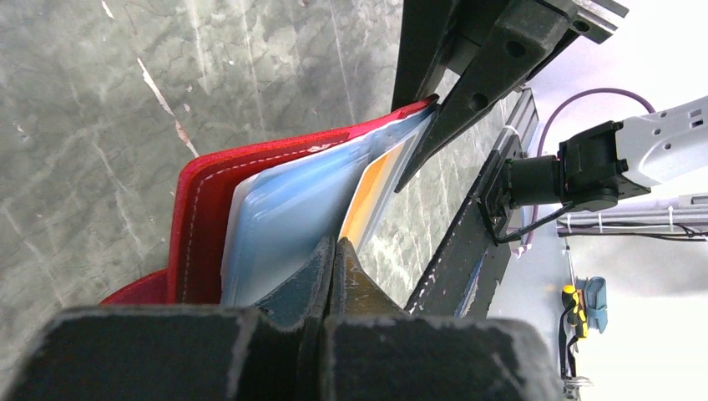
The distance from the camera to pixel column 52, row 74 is 12.4 cm.
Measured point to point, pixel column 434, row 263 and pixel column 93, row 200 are 26.5 cm apart.
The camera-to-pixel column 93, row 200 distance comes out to 13.0 cm.
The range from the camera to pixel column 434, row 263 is 32.7 cm.
